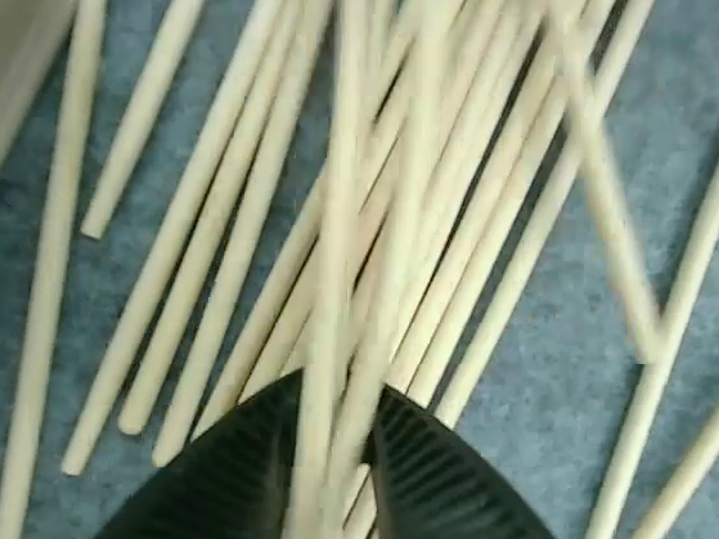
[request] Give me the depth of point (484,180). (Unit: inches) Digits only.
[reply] 6.0
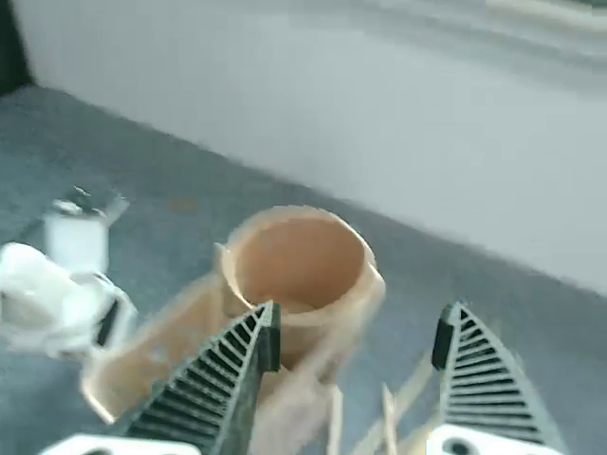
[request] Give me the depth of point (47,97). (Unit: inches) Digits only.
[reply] 26.3
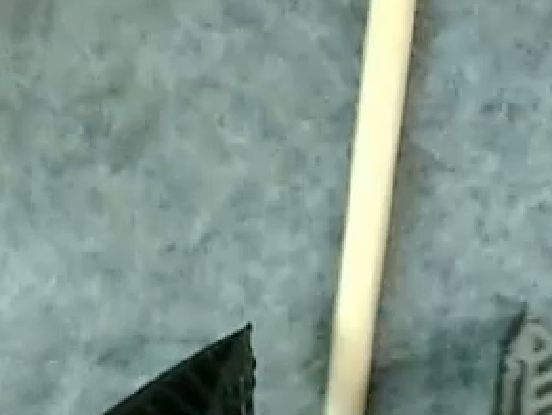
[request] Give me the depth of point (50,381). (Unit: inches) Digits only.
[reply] 5.7
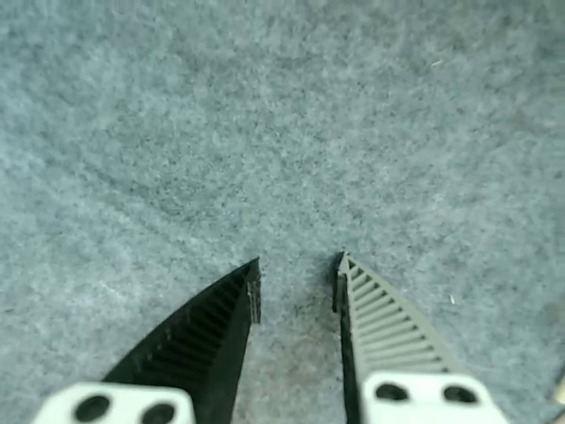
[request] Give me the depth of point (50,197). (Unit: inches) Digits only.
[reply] 4.6
